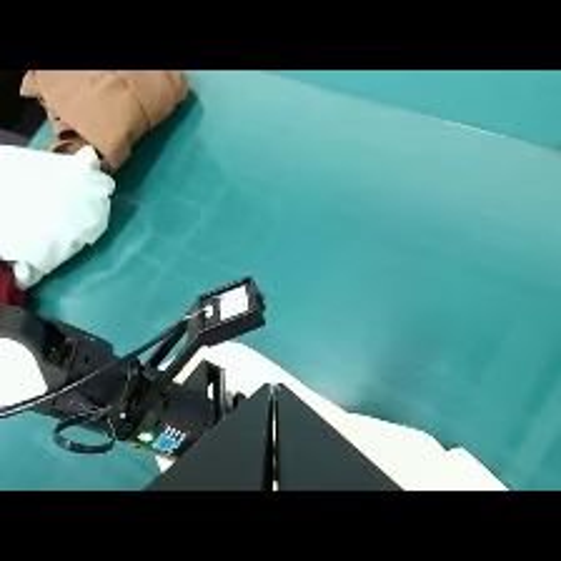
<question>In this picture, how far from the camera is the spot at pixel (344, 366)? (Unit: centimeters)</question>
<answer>59.6 cm.</answer>
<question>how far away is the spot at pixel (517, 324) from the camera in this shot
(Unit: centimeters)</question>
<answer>55.4 cm.</answer>
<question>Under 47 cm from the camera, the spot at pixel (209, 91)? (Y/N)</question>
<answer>N.</answer>
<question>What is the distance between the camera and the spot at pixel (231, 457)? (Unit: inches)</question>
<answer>4.6 in.</answer>
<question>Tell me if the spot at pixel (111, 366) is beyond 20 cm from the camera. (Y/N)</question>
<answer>Y.</answer>
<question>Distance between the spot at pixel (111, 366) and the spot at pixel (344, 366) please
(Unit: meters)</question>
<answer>0.290 m.</answer>
